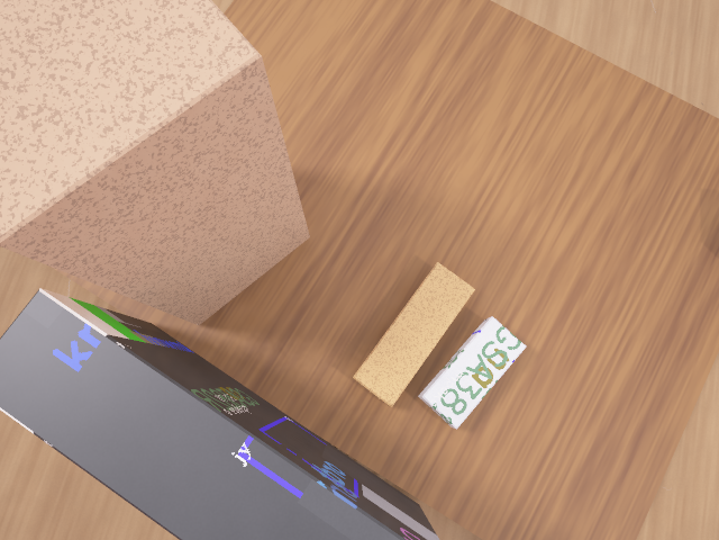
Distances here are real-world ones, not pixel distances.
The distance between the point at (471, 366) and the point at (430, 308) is 34 millimeters.
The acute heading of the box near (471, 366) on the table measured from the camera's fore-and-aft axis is 38°.
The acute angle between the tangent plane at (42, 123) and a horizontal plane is 0°.
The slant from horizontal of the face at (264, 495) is 0°.
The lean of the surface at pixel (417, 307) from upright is 90°.
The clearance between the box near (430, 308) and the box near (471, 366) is 9 millimeters.
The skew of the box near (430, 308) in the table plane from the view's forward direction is 32°.
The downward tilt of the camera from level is 77°.
